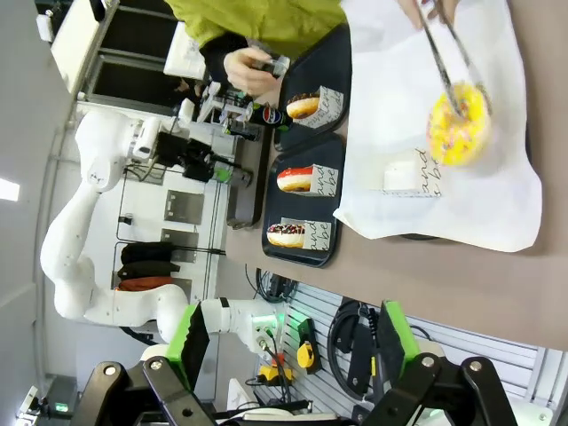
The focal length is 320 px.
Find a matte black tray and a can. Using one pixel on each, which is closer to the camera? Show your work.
Matte black tray: pixel (324, 150), depth ~ 62.6 cm
Can: pixel (233, 128), depth ~ 99.4 cm
Comparison: 62.6 < 99.4
Closer to the camera: matte black tray
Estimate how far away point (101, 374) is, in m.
0.083
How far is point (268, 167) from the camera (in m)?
0.910
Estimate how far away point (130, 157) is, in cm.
56.9
